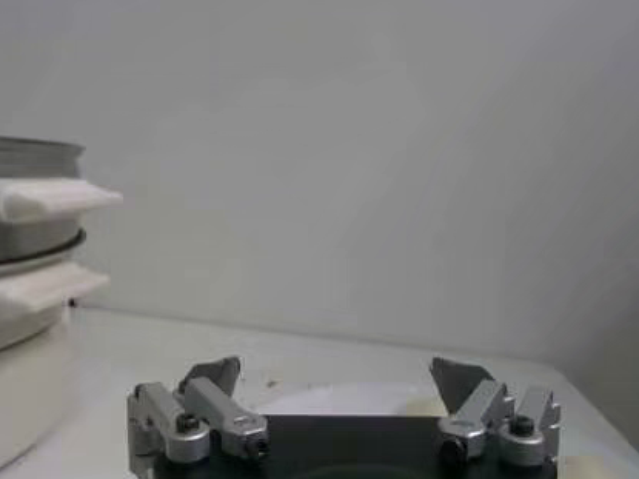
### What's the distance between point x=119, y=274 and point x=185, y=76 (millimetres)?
Approximately 269 millimeters.

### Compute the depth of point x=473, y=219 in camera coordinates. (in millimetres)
Approximately 605 millimeters.

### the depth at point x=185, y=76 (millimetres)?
Approximately 614 millimeters.

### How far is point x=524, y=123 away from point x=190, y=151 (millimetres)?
Approximately 398 millimeters.

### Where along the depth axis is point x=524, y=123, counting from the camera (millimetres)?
Approximately 579 millimeters.

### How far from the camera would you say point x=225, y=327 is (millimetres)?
Approximately 653 millimeters.

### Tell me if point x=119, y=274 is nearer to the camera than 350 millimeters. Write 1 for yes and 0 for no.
0

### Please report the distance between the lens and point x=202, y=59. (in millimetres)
Approximately 609 millimeters.

